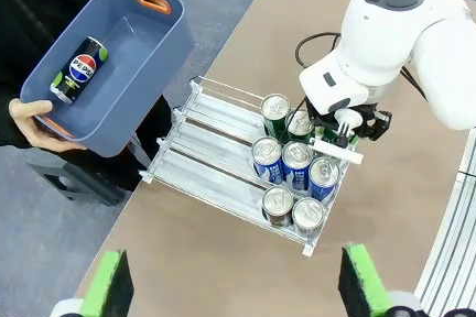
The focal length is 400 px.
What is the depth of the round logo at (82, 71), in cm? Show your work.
True size ≈ 4.8 cm
Edge pixels: (82, 54), (82, 82)
Apparent size = 82 - 54 = 28 px
Depth = focal length × true size / apparent size = 400 × 4.8 / 28 = 68.6 cm
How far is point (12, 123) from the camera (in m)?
0.58
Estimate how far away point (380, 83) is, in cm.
46.8
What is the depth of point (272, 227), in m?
0.73
